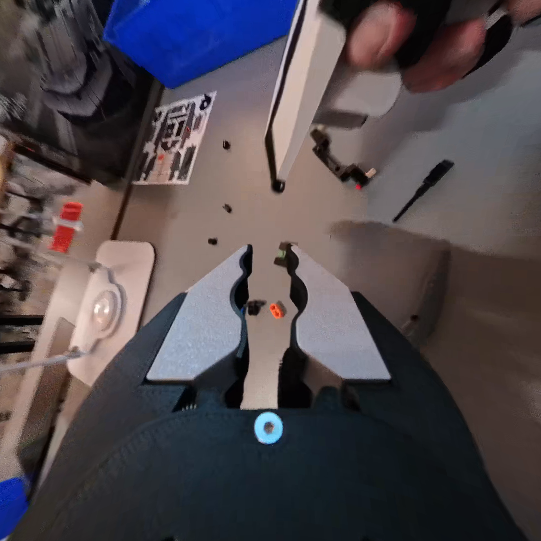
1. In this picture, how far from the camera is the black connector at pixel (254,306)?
About 228 millimetres.
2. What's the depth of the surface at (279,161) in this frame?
It's about 123 millimetres away.
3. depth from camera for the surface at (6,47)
Somewhere near 291 millimetres.
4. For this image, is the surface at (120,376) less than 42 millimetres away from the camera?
No
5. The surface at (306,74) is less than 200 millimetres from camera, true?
Yes
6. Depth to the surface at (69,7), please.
Approximately 335 millimetres.
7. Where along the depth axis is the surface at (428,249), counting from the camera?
The camera is 172 millimetres from the surface at (428,249).
